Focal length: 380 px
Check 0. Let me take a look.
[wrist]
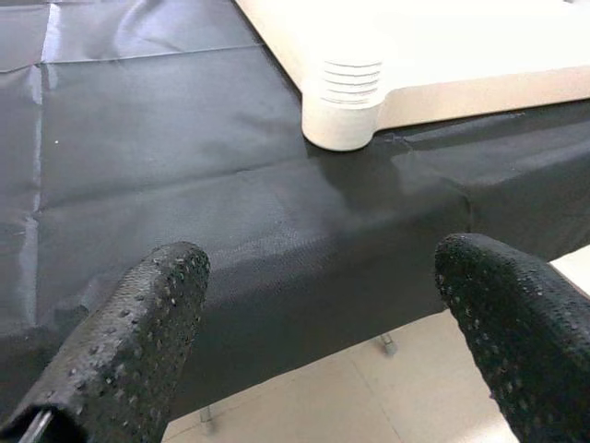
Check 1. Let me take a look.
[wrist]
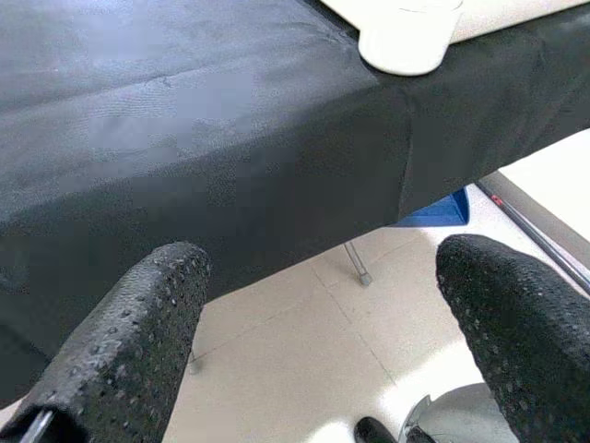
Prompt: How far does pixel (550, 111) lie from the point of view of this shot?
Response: The camera is 33.1 centimetres from pixel (550, 111).

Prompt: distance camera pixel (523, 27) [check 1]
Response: It's 29.0 centimetres away.

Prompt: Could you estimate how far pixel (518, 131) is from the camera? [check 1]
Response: About 32.4 centimetres.

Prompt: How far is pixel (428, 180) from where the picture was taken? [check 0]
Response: 25.6 centimetres.

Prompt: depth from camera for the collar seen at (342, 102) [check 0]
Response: The depth is 24.5 centimetres.

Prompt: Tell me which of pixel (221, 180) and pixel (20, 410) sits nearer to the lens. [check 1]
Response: Pixel (20, 410) is in front.

